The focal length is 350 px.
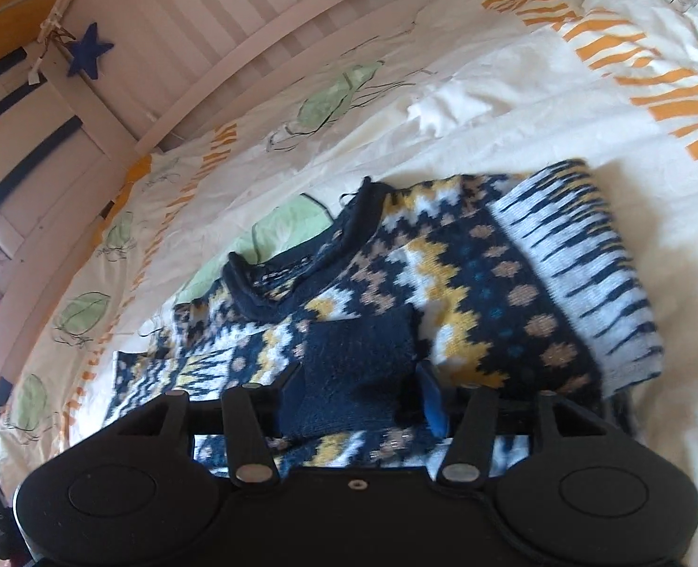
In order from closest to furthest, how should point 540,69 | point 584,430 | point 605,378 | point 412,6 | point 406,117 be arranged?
point 584,430, point 605,378, point 540,69, point 406,117, point 412,6

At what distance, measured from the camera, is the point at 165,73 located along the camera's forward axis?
950 mm

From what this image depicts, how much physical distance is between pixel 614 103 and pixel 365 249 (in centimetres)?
22.2

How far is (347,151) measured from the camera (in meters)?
0.367

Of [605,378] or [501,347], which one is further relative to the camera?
[501,347]

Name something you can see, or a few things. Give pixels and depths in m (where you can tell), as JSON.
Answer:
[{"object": "navy cuff", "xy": [356, 358], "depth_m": 0.160}, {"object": "rail", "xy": [242, 58], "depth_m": 0.887}, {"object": "sweater", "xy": [497, 283], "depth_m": 0.148}, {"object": "sheet", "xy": [497, 99], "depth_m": 0.266}, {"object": "blue star", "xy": [90, 52]}]

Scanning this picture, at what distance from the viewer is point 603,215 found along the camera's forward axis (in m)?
0.127

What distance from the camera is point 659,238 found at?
115 mm

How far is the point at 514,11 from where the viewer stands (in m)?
0.401

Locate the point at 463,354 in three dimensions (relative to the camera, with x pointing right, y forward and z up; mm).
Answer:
(46, 134, -29)

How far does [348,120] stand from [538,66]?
0.278 metres

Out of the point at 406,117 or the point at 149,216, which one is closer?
the point at 406,117

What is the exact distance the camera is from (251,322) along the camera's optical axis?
0.861 ft

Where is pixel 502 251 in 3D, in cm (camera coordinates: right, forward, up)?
(7.4, 15.9, 1.6)

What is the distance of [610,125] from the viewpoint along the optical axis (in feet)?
0.558

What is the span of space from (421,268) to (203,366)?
0.189 metres

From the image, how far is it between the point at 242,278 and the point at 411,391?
228 millimetres

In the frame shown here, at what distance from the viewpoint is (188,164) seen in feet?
2.931
